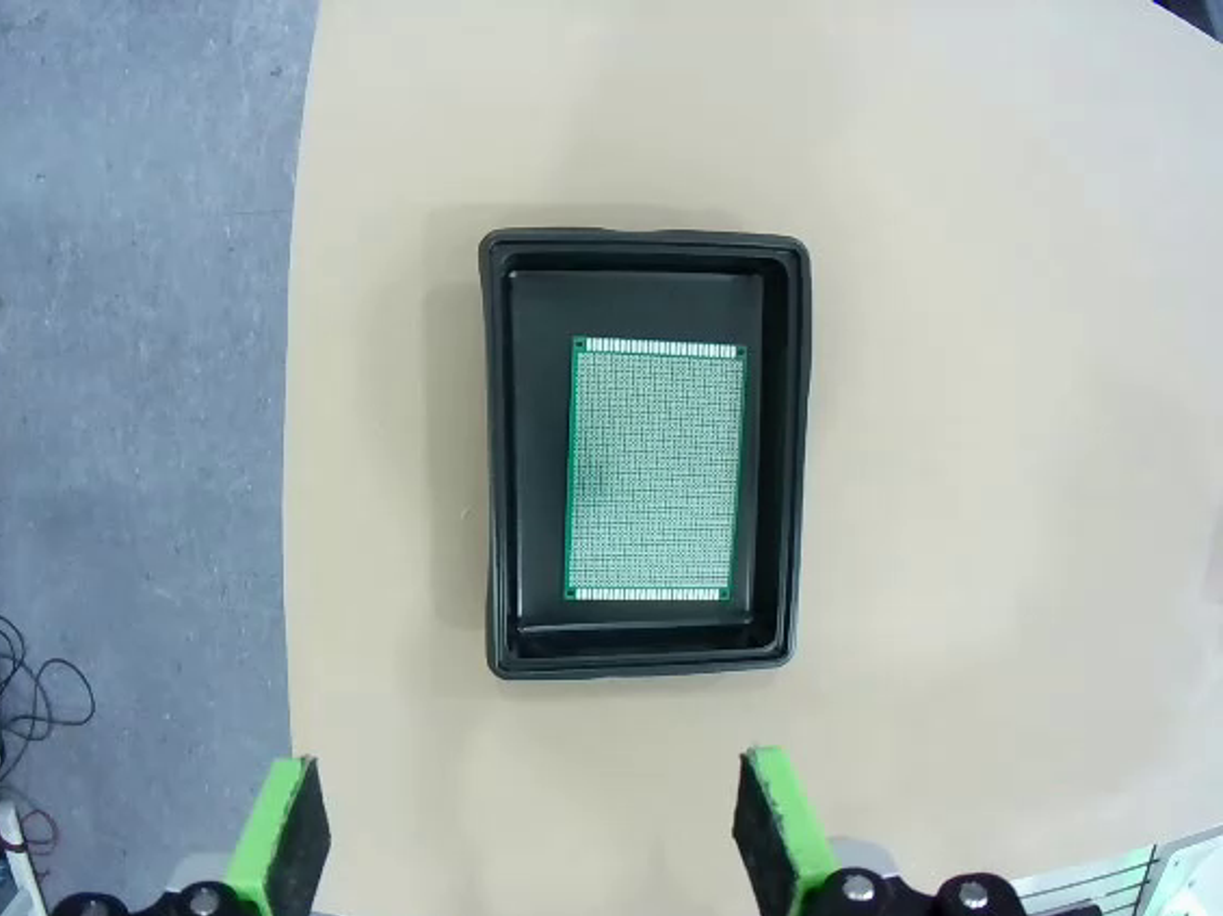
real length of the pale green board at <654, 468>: 12.0 centimetres.
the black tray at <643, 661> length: 18.9 centimetres.
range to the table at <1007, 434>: 35.2 centimetres.
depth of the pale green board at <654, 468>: 34.9 centimetres.
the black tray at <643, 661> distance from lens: 33.9 centimetres.
